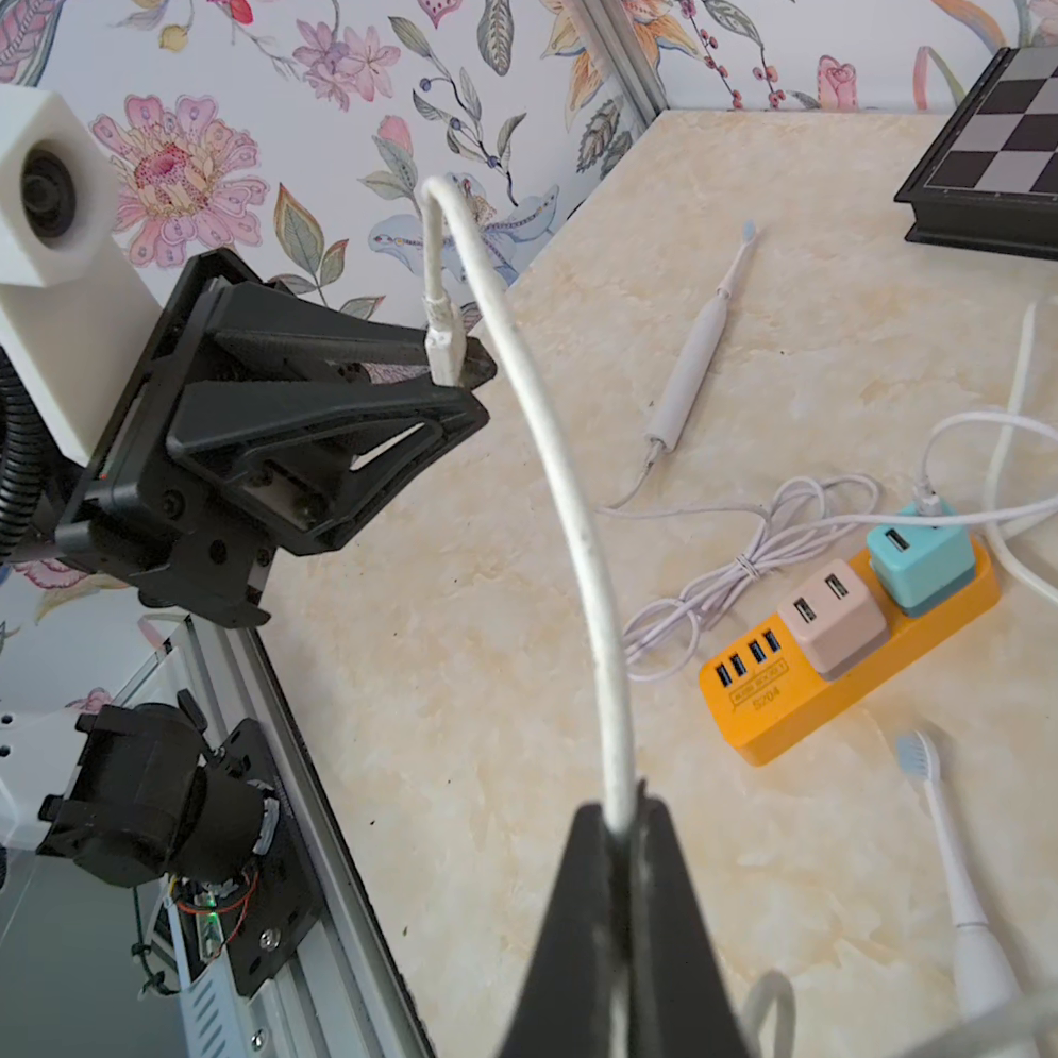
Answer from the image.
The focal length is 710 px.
Was the camera aimed too far left to have the orange power strip centred? Yes.
If you swept your gaze across the photo from one side edge to the other, which edge, left or right, should you start from to reach the orange power strip as early as possible? Right.
